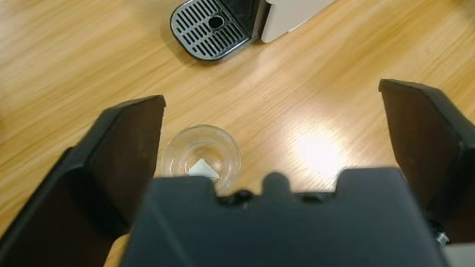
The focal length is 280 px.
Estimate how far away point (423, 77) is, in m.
0.425
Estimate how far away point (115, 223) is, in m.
0.089
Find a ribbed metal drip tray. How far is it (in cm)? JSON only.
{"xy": [203, 25], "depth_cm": 34.8}
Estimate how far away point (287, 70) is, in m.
0.383
